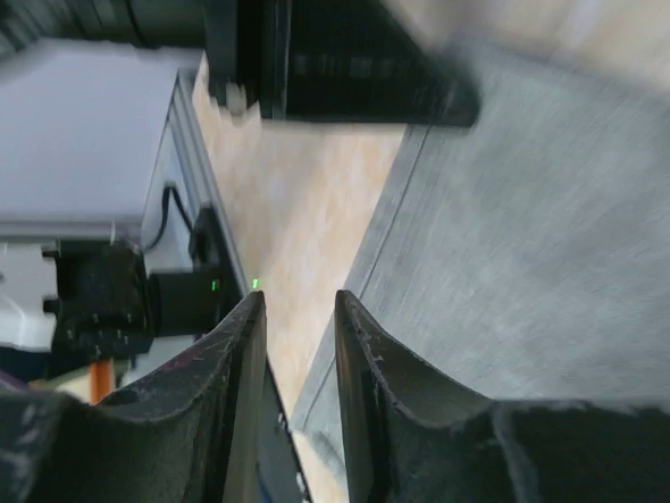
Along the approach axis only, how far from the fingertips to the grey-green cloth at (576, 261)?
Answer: Approx. 0.021 m
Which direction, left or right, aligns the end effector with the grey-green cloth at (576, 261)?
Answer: Right
